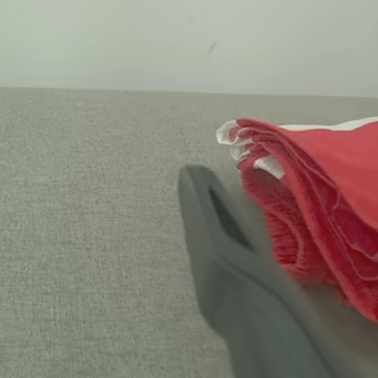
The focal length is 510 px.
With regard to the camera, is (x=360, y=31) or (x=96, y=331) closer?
(x=96, y=331)

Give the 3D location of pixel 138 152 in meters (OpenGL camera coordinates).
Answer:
(-0.037, 0.027, -0.371)

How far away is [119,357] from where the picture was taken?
23.1cm

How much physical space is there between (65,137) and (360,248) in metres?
0.222

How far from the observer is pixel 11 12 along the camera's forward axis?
57.7 centimetres

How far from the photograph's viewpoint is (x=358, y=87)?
2.468 feet

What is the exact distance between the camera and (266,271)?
0.088m

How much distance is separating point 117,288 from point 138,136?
16.2 cm

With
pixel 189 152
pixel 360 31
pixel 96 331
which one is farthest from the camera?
pixel 360 31

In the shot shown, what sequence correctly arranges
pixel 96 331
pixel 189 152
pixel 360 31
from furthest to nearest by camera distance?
pixel 360 31
pixel 189 152
pixel 96 331

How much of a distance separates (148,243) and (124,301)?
1.75 inches

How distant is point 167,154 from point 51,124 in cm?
9.8

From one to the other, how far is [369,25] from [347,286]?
0.552 m

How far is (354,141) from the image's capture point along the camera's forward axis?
33.4 centimetres

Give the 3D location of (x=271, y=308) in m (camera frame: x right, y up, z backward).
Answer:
(0.012, -0.018, -0.082)

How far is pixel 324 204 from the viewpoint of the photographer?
0.855 ft

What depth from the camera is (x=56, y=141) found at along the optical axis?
1.202 ft

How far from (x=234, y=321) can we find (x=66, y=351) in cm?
16.1

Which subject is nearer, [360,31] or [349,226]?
[349,226]

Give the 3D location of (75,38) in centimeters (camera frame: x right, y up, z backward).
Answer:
(-14.0, 19.1, -61.5)

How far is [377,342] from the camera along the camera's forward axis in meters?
0.271

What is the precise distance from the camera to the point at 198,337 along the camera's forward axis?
9.77 inches
